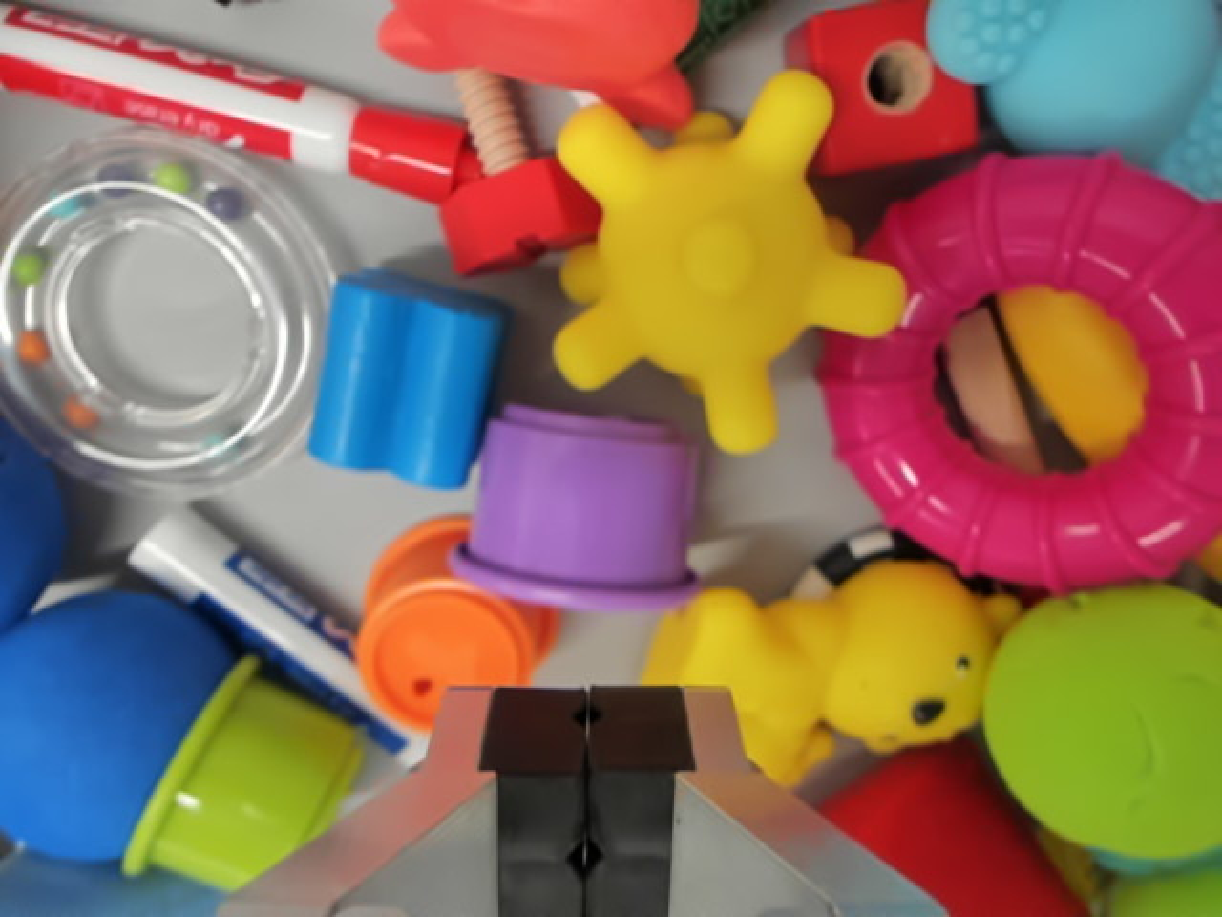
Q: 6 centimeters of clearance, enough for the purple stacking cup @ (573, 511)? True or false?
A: True.
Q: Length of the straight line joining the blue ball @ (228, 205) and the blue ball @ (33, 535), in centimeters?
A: The real-world distance between the blue ball @ (228, 205) and the blue ball @ (33, 535) is approximately 8.7 centimeters.
